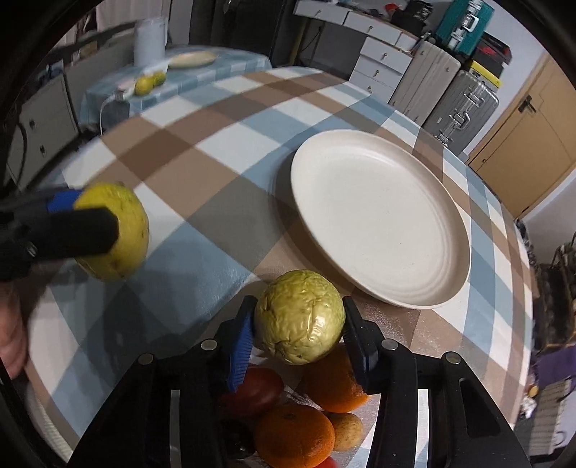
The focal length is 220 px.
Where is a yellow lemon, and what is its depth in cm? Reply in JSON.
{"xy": [143, 90], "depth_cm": 35.6}
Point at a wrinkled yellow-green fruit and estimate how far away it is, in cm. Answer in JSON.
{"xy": [298, 314], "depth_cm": 8.9}
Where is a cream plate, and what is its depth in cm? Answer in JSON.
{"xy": [373, 207], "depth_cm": 20.3}
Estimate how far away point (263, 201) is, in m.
0.177
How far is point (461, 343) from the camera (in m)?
0.161
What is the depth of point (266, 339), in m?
0.091
